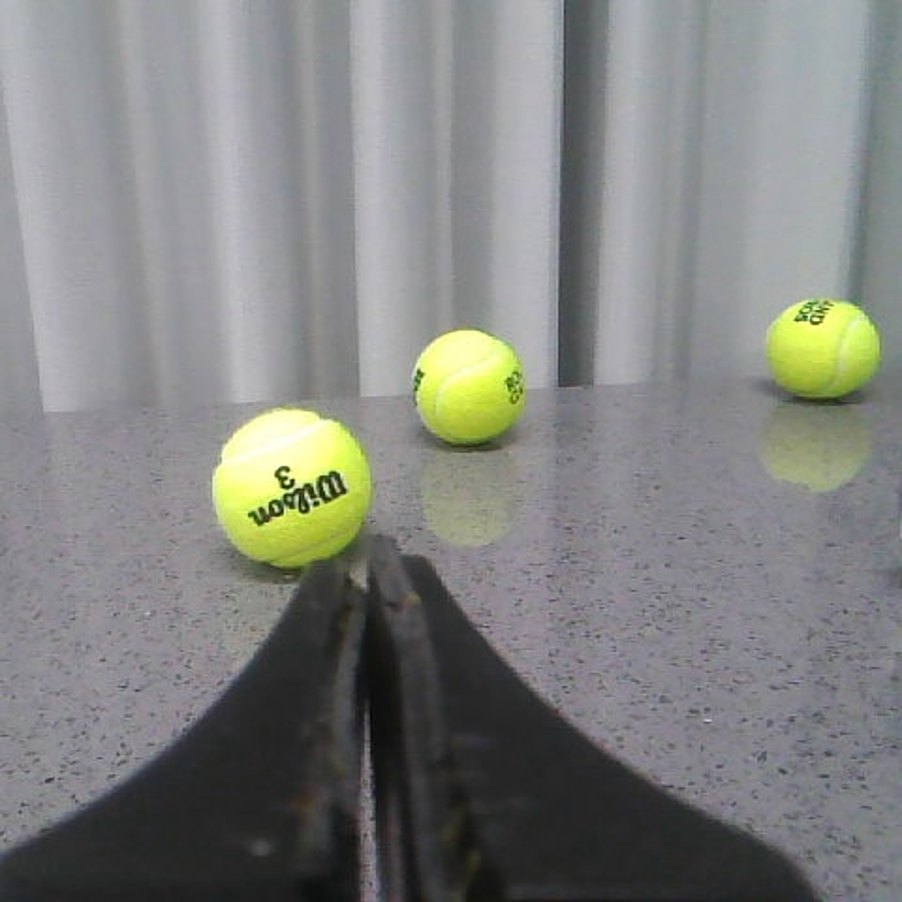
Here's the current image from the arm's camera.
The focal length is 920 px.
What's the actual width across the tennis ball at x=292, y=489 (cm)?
About 6.7 cm.
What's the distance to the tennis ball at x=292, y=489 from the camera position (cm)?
About 37.2 cm.
